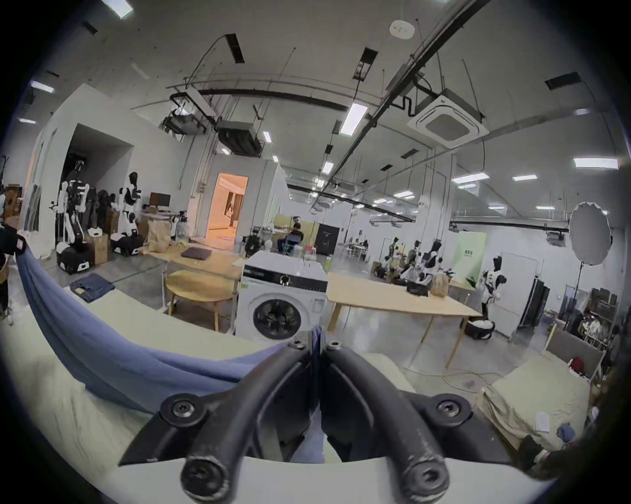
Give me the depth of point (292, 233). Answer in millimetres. 5748 mm
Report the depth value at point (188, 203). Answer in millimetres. 4826 mm
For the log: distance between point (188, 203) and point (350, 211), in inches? 246.8 in
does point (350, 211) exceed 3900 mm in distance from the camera yes
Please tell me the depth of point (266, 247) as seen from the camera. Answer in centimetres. 261.2 cm
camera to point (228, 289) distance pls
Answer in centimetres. 162.8 cm
